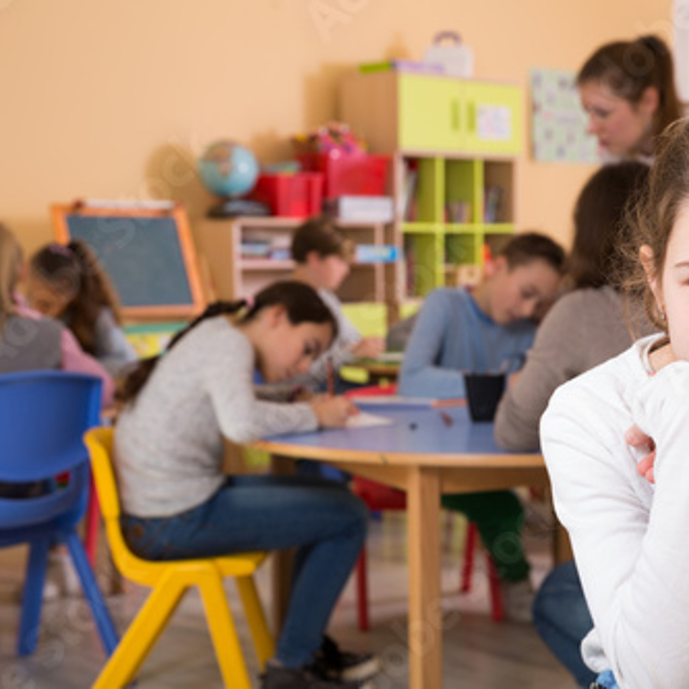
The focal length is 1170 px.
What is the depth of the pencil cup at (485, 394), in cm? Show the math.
Opposite edges: (485, 373), (485, 422)
Physical size ≈ 10.8 cm
Size in the image = 422 − 373 = 49 px
Distance = focal length × physical size / size in the image = 1170 × 10.8 / 49 = 257.9 cm
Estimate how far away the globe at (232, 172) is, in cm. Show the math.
Opposite edges: (197, 168), (258, 168)
Physical size ≈ 28.4 cm
Size in the image = 258 − 197 = 61 px
Distance = focal length × physical size / size in the image = 1170 × 28.4 / 61 = 544.7 cm
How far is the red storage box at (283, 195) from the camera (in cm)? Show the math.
Opposite edges: (250, 194), (323, 198)
Physical size ≈ 34.8 cm
Size in the image = √((323 − 250)² + (198 − 194)²) = 73 px
Distance = focal length × physical size / size in the image = 1170 × 34.8 / 73 = 557.8 cm
